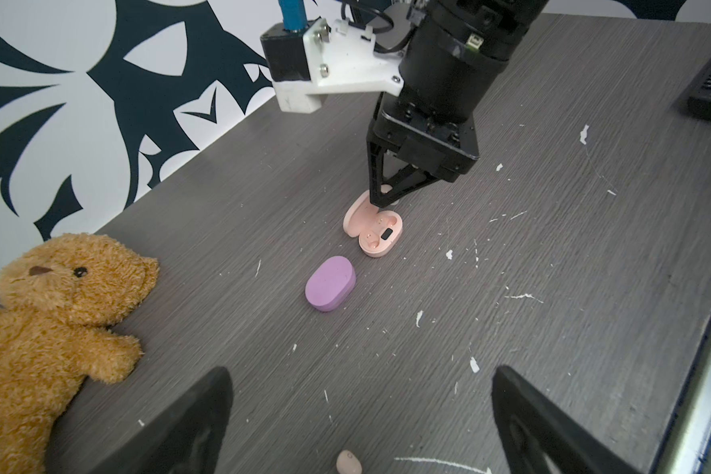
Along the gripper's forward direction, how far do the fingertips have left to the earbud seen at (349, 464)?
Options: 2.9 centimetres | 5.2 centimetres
5.2 centimetres

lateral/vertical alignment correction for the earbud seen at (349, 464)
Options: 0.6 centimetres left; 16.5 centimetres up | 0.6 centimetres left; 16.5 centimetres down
0.6 centimetres left; 16.5 centimetres down

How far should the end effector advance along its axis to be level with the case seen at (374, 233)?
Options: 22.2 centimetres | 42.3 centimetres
22.2 centimetres

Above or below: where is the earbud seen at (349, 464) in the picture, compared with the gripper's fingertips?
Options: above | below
below

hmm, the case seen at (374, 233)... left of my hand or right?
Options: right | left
right

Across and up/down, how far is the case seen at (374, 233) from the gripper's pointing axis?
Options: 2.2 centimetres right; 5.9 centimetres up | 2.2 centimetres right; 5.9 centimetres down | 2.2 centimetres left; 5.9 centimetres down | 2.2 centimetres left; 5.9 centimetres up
2.2 centimetres right; 5.9 centimetres down

